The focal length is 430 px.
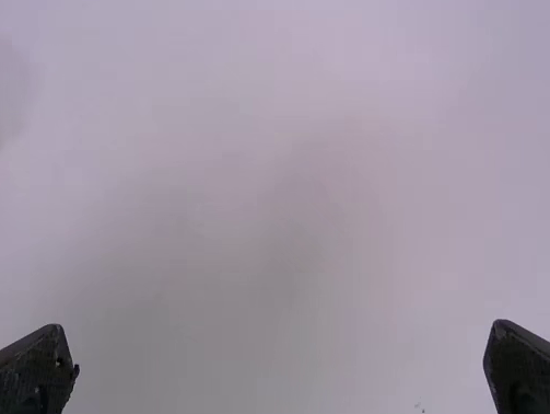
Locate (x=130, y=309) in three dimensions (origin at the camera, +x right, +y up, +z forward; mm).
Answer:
(-59, -41, 175)

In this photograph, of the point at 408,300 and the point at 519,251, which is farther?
the point at 519,251

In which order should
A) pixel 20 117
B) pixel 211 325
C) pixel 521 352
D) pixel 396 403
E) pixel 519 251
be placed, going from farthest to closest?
1. pixel 519 251
2. pixel 396 403
3. pixel 211 325
4. pixel 20 117
5. pixel 521 352

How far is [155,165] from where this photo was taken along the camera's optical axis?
0.581 ft

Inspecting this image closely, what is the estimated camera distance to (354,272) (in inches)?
8.03

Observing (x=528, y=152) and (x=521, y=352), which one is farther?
(x=528, y=152)

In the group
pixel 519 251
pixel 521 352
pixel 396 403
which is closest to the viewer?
pixel 521 352

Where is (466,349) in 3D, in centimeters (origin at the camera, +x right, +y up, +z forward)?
(9.9, -7.4, 22.3)

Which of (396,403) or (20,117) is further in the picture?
(396,403)

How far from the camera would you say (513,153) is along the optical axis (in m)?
0.23

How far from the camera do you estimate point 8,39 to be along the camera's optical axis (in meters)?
0.16

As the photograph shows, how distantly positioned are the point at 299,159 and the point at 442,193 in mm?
79

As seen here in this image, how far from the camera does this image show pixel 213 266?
0.606 ft

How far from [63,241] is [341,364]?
0.13 meters

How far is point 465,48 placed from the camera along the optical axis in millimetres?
221

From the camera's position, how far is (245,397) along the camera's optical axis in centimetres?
19.0

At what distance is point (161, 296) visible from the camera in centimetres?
17.9

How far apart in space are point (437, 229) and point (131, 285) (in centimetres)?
14.8

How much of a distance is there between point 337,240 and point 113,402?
11.6 cm

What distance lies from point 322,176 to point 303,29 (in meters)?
0.07

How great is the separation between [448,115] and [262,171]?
4.09 inches

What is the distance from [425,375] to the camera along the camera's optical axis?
21.6 centimetres

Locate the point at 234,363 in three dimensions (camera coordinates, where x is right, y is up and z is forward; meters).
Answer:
(-0.018, -0.067, 0.188)
